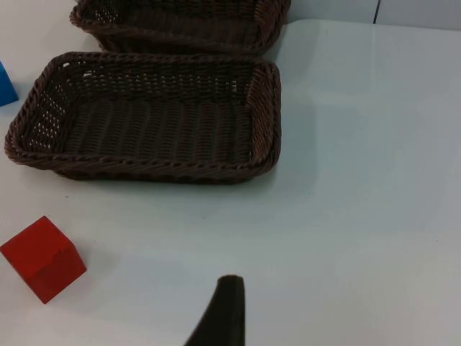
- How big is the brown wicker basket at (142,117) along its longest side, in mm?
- 293 mm
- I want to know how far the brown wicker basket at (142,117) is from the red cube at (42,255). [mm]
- 231 mm
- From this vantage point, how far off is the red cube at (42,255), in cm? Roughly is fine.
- 40 cm
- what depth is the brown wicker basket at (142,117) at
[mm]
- 563 mm
